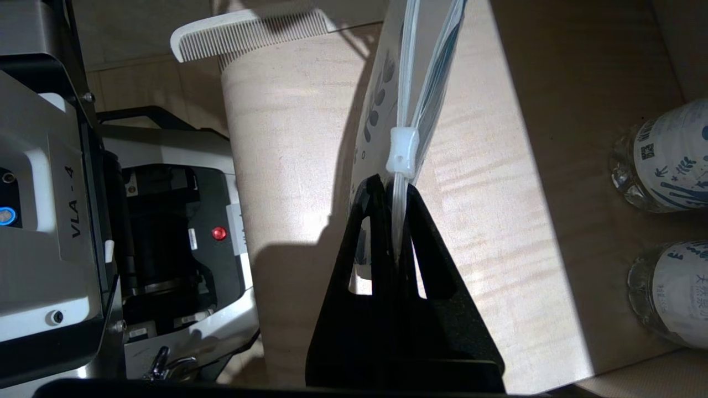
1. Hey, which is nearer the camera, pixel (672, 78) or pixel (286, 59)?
pixel (286, 59)
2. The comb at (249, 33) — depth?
Roughly 23.5 cm from the viewpoint.
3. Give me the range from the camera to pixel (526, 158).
Its depth is about 25.5 cm.
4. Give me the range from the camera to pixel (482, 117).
Approximately 25.4 cm.
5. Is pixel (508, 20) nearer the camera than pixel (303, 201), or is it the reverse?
It looks like pixel (303, 201) is nearer.
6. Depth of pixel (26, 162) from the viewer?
It's 25.9 cm away.
